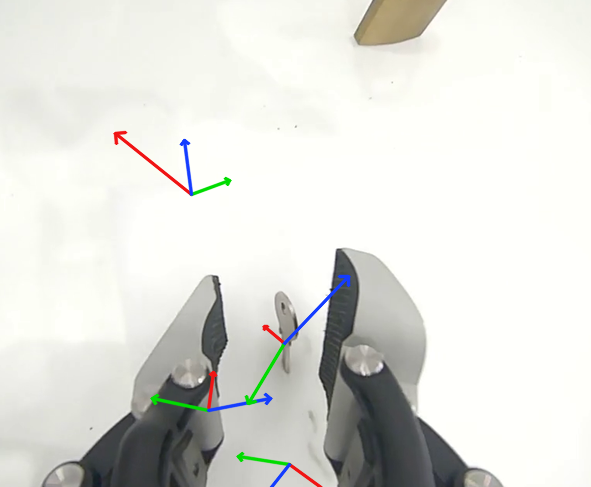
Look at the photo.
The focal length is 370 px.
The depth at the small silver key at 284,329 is 6.0 in.
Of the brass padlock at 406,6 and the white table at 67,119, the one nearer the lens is the white table.
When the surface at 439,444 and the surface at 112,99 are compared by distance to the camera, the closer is the surface at 439,444.
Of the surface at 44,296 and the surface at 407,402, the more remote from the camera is the surface at 44,296.
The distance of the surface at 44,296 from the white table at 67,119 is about 3.1 in.
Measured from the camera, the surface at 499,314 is 7.3 in away.
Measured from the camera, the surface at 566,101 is 9.9 in away.
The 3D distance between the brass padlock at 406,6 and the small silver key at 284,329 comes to 7.0 in.
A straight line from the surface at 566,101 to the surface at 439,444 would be 10.3 in long.
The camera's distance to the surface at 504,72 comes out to 9.5 in.
